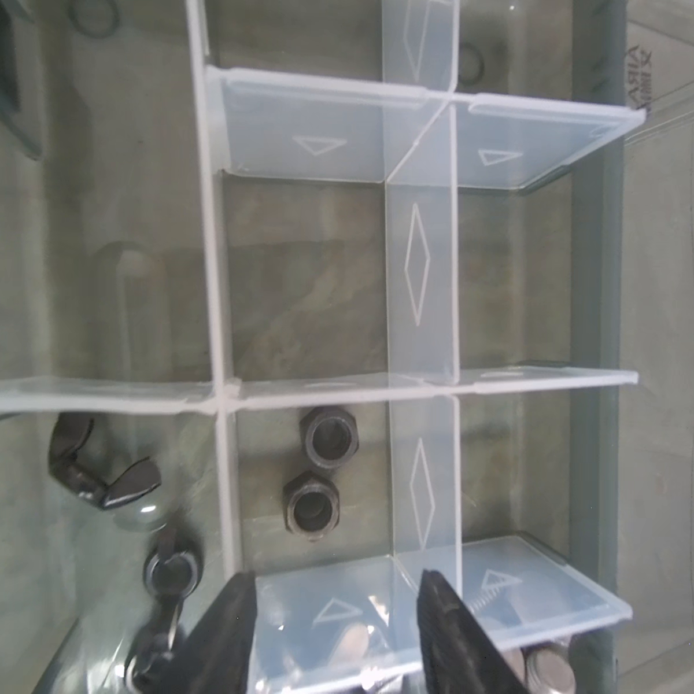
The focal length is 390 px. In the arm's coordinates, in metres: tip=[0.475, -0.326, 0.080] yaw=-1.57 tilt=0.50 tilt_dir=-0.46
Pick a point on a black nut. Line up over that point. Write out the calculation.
Black nut: at (312, 499)
Going straight down, the gripper lands at: (299, 507)
Error right in the image ≈ 0.005 m
Error up in the image ≈ 0.001 m
Image right, in the arm's axes = (cos(yaw), sin(yaw)) = (cos(-1.57), sin(-1.57)) = (0.001, -1.000)
Image up, in the arm's axes = (-sin(yaw), cos(yaw)) = (1.000, 0.001)
Move = error right · image right + error up · image up = 0.005 · (0.001, -1.000) + 0.001 · (1.000, 0.001) = (0.001, -0.005) m
New position = tip + move = (0.475, -0.326) + (0.001, -0.005) = (0.476, -0.331) m
Distance to move = √(0.001² + (-0.005)²) = 0.005 m
Lined up before the move (within 0.02 m)? 0.005 < 0.02, so yes
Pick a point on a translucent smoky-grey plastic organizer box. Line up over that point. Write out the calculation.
Translucent smoky-grey plastic organizer box: at (250, 213)
Going straight down, the gripper lands at: (299, 507)
Error right in the image ≈ -0.018 m
Error up in the image ≈ 0.104 m
Image right, in the arm's axes = (cos(yaw), sin(yaw)) = (cos(-1.57), sin(-1.57)) = (0.001, -1.000)
Image up, in the arm's axes = (-sin(yaw), cos(yaw)) = (1.000, 0.001)
Move = error right · image right + error up · image up = -0.018 · (0.001, -1.000) + 0.104 · (1.000, 0.001) = (0.104, 0.018) m
New position = tip + move = (0.475, -0.326) + (0.104, 0.018) = (0.579, -0.308) m
Distance to move = √(0.104² + 0.018²) = 0.106 m
Lined up before the move (within 0.02 m)? 0.106 ≥ 0.02, so no
